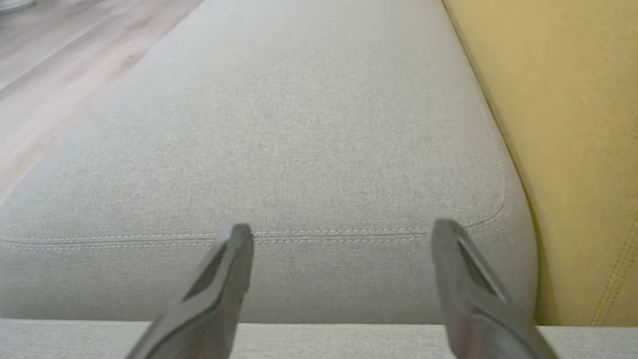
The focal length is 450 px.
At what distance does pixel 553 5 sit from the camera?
40.0 centimetres

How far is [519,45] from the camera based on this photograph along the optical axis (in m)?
0.492

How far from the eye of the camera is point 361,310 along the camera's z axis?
1.296ft

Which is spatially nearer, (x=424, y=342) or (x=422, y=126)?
(x=424, y=342)

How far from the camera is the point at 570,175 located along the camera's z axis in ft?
1.210

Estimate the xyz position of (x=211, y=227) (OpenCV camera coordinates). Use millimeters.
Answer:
(-96, 44, 409)

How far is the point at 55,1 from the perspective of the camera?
2998mm

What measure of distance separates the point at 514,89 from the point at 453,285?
47.5 cm

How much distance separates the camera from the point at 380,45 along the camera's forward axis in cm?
66.7

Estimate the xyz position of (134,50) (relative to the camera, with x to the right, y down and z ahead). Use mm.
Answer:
(-769, -539, 1950)

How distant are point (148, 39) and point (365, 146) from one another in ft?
6.206

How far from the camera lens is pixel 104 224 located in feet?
1.405

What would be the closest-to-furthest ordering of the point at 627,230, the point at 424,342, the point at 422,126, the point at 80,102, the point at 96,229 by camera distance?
the point at 424,342, the point at 627,230, the point at 96,229, the point at 422,126, the point at 80,102

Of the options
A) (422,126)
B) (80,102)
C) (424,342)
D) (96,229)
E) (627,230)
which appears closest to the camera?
(424,342)

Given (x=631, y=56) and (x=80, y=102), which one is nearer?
(x=631, y=56)

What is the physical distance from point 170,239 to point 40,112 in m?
1.393

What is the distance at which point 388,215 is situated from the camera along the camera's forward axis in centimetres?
39.3

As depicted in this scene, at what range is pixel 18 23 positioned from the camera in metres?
2.601

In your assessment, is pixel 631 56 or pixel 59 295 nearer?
pixel 631 56

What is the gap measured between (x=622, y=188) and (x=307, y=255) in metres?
0.247

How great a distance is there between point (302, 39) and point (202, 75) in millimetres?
172

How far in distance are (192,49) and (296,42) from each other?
0.547ft

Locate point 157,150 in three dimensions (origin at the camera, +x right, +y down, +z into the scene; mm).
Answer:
(-169, -30, 486)
